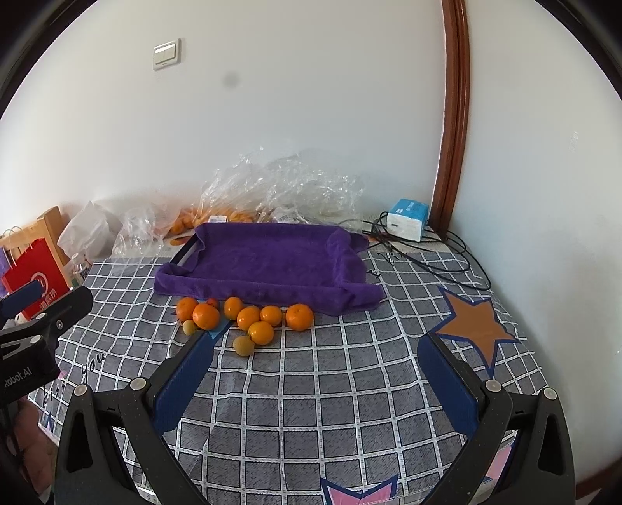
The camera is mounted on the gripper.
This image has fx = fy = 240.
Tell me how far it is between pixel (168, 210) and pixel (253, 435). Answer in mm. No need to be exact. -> 569 mm
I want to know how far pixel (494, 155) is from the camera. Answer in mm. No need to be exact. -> 411 mm
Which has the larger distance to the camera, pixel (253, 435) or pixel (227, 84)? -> pixel (227, 84)
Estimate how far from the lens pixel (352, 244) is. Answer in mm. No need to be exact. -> 507 mm
